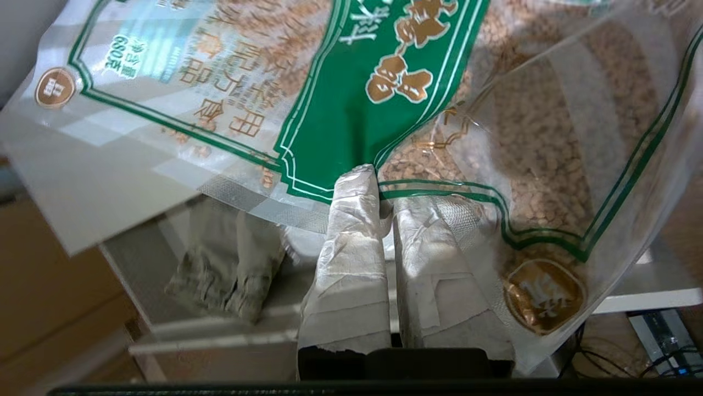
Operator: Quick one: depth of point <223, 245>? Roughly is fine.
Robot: That's 81 centimetres.
